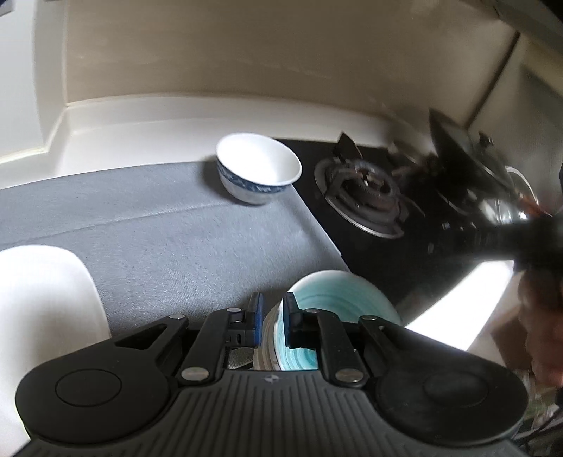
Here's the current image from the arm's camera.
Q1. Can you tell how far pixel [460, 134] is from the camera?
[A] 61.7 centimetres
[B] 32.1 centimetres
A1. A

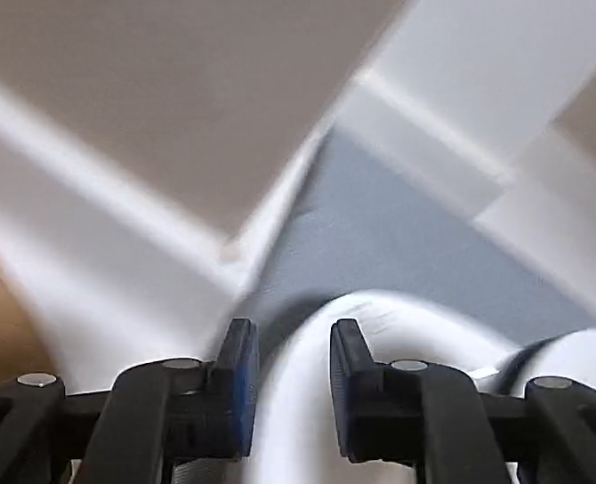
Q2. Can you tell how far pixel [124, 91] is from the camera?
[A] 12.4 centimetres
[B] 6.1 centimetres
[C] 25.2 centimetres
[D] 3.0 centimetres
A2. C

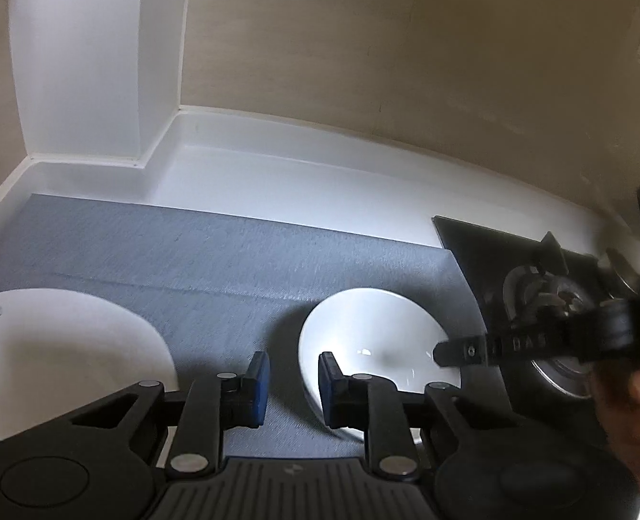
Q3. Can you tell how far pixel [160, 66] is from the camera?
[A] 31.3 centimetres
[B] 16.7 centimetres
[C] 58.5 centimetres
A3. A

